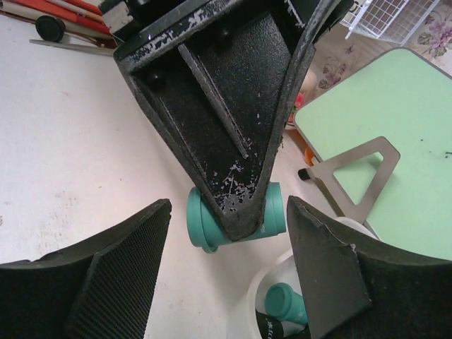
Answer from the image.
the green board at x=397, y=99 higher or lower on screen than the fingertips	higher
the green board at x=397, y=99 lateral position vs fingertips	28 cm to the right
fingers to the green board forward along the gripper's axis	30 cm
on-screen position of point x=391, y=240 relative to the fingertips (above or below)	below
